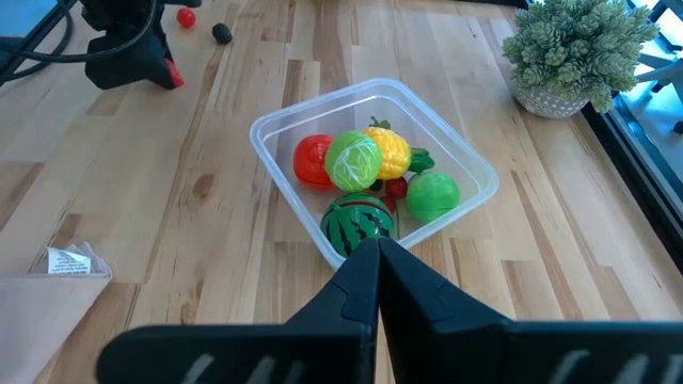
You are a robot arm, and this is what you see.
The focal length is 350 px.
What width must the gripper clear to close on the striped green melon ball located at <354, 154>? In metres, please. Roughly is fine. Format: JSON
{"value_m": 0.05}
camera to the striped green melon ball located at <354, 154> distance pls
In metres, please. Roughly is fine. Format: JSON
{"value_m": 0.28}
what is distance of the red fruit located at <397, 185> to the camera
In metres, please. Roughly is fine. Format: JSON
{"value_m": 0.36}
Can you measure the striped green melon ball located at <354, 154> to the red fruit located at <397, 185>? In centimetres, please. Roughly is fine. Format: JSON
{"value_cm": 9}
